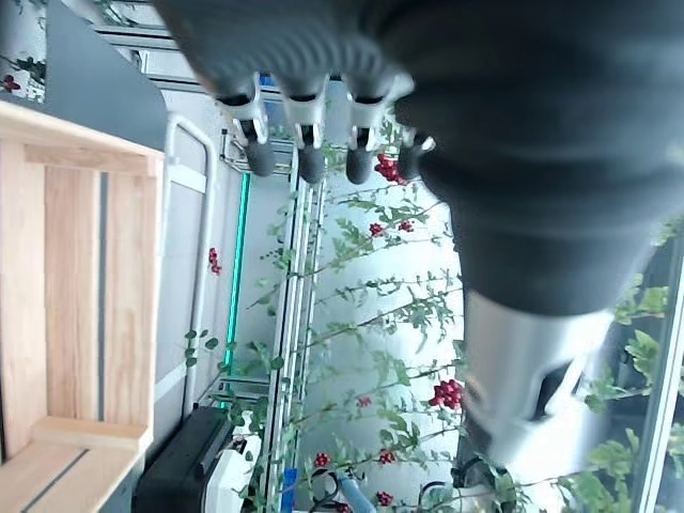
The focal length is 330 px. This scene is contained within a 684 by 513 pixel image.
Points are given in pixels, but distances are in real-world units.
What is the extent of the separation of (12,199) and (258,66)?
419 mm

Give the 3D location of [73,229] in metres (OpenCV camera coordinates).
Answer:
(-0.322, -0.056, 0.391)

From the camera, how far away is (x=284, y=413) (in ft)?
2.810

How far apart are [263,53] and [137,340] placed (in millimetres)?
427

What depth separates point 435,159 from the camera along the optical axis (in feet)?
0.230

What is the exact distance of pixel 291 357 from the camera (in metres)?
0.869

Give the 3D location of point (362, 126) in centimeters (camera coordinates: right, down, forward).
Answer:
(0.6, -6.8, 15.2)

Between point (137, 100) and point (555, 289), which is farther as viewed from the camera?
point (137, 100)

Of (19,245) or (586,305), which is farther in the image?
(19,245)

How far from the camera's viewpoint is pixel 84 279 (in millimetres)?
399

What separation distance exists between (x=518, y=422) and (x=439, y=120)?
79mm

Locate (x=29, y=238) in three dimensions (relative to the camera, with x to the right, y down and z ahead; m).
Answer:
(-0.355, -0.043, 0.371)

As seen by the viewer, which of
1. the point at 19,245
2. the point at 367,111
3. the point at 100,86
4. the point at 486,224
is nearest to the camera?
the point at 486,224

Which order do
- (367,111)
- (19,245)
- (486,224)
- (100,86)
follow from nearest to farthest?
(486,224)
(367,111)
(19,245)
(100,86)

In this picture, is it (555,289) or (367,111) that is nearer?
(555,289)

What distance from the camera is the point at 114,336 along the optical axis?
0.411m

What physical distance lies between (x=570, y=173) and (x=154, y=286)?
44.1cm

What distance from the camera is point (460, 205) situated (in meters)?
0.069

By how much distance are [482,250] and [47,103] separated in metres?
0.544

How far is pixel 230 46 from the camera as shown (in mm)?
82

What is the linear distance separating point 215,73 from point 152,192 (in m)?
0.348

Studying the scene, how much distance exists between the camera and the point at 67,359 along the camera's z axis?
1.351 feet

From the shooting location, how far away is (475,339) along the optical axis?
86 mm
